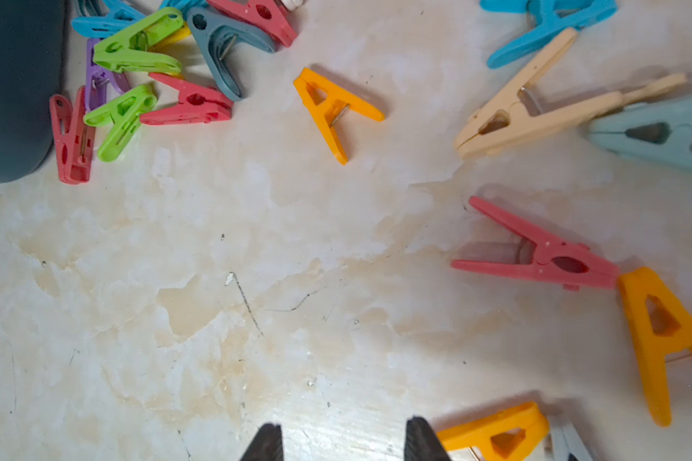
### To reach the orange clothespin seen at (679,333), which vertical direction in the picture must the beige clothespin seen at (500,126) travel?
Down

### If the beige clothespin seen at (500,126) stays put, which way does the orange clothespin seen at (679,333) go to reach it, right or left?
Left

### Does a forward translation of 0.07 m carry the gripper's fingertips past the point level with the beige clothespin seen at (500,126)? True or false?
False

